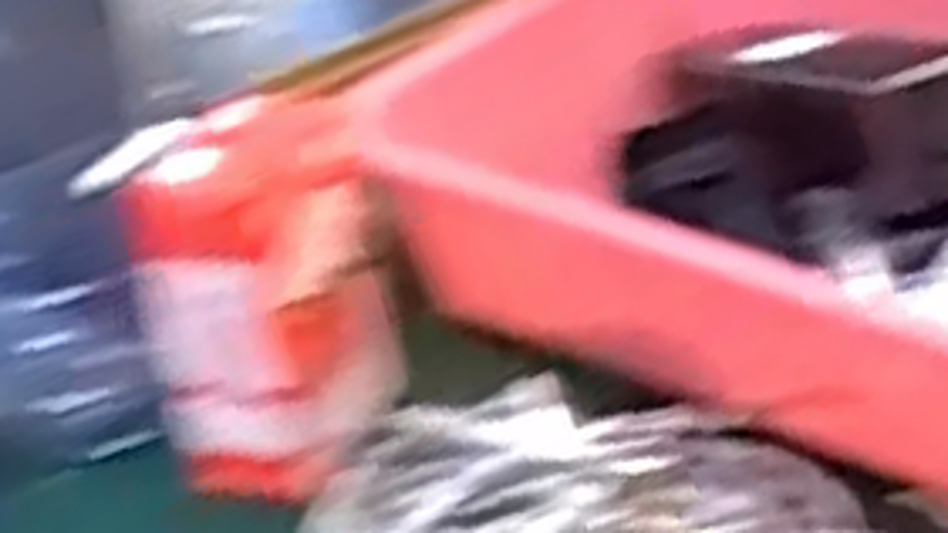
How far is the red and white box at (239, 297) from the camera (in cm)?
67.3
